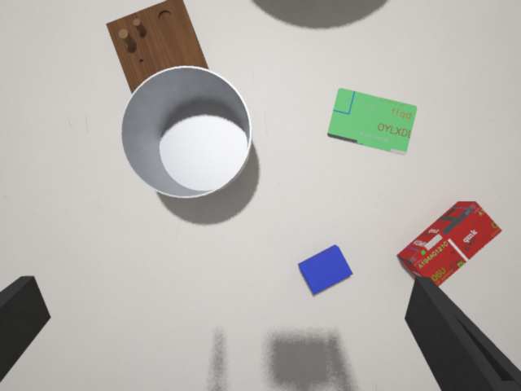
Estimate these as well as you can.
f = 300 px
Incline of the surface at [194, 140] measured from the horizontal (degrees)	0
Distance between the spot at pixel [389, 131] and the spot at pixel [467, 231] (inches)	5
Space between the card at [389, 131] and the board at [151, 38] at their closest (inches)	5
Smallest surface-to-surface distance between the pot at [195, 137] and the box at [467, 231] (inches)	7
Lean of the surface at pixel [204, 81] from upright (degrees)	4
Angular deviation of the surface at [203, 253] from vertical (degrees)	90
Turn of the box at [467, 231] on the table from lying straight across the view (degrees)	41
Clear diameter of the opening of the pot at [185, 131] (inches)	4
